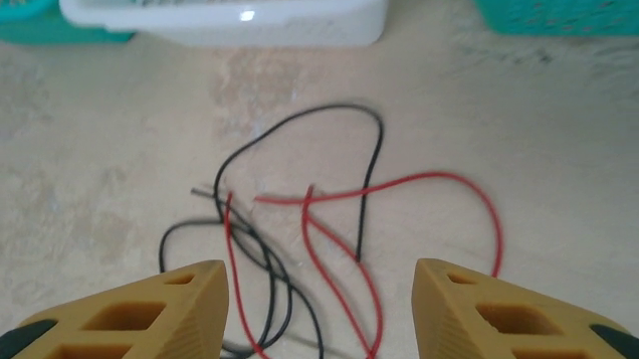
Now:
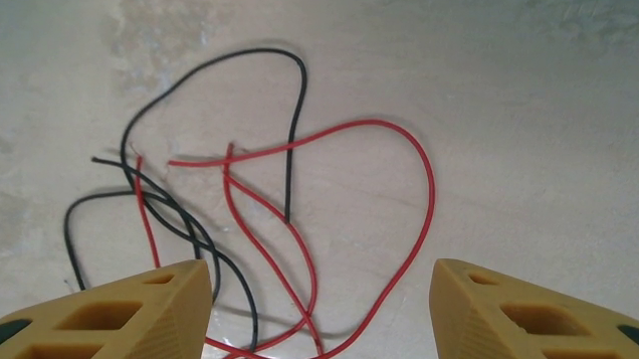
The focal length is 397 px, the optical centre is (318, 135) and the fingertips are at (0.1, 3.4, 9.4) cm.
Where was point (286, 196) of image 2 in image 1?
[358, 238]
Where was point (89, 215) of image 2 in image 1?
[182, 240]
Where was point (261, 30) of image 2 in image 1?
[345, 89]
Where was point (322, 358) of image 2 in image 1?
out of view
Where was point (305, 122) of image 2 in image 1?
[380, 171]
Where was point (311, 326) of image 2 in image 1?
out of view
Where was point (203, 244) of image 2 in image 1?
[278, 276]
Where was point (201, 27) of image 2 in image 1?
[293, 85]
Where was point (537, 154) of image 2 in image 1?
[608, 215]
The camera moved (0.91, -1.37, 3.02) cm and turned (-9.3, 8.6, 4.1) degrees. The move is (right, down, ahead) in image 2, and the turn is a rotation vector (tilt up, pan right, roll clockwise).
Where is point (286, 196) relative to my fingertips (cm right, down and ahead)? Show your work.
In image 1: (358, 238)
Lens distortion: small
Without the rotation = (358, 238) rotated by (9.3, -8.6, -4.1) degrees = (303, 170)
Shift in y = 170 - 196 = -26 px
Pixels from centre = 170 - 135 = 35 px
Depth = (focal length * move down - pixels from centre * move ahead) / shift = (397 * (-1.37) - 35 * 3.02) / (-26) = (-543.89 - 105.7) / (-26) = -649.59 / (-26) = 25.0 cm
Right of the camera = (x - centre x) * depth / focal length = (286 - 318) * 25.0 / 397 = -2.0 cm
Down from the camera = (y - centre y) * depth / focal length = (196 - 135) * 25.0 / 397 = 3.8 cm
From the fingertips = (right, down, depth) - fingertips = (-2.0, 3.8, 25.0) - (0.1, 3.4, 9.4) = (-2.1, 0.4, 15.6) cm
Would the fingertips close on that exact spot? no
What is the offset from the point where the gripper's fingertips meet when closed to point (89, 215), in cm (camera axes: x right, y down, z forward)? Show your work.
In image 1: (182, 240)
Lens distortion: small
Without the rotation = (182, 240) rotated by (9.3, -8.6, -4.1) degrees = (123, 190)
Shift in x = 123 - 89 = 34 px
Pixels from centre = 123 - 318 = -195 px
Depth = (focal length * move right - pixels from centre * move ahead) / shift = (397 * 0.91 - (-195) * 3.02) / 34 = (361.27 - (-588.9)) / 34 = 950.17 / 34 = 27.9 cm
Right of the camera = (x - centre x) * depth / focal length = (89 - 318) * 27.9 / 397 = -16.1 cm
Down from the camera = (y - centre y) * depth / focal length = (215 - 135) * 27.9 / 397 = 5.6 cm
From the fingertips = (right, down, depth) - fingertips = (-16.1, 5.6, 27.9) - (0.1, 3.4, 9.4) = (-16.2, 2.2, 18.5) cm
Would the fingertips close on that exact spot? no
